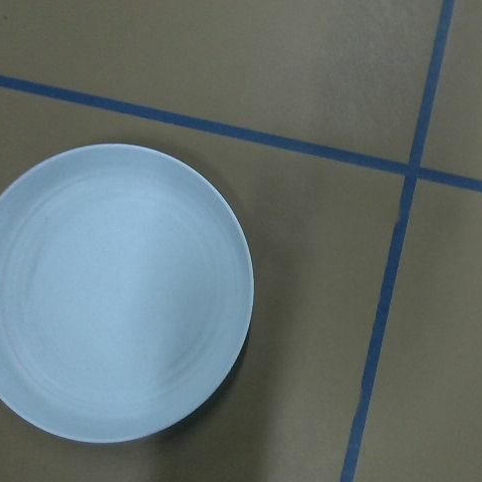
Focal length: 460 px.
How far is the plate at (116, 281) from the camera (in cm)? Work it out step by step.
Real size ≈ 23.3 cm
Opposite edges: (116, 145), (116, 441)
Apparent size = 441 − 145 = 296 px
Depth = focal length × real size ÷ apparent size = 460 × 23.3 ÷ 296 = 36.2 cm
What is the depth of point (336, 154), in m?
0.398
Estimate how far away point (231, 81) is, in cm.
40.5
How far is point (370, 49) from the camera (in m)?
0.406
